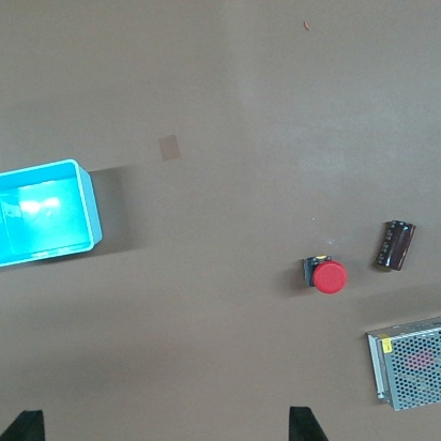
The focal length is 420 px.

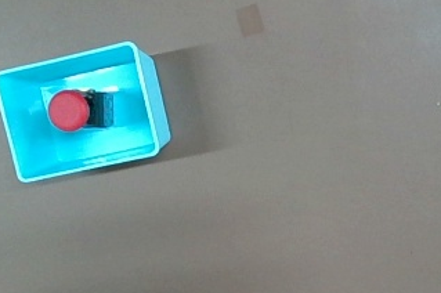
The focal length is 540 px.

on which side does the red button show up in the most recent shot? left
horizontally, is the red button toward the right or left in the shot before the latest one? right
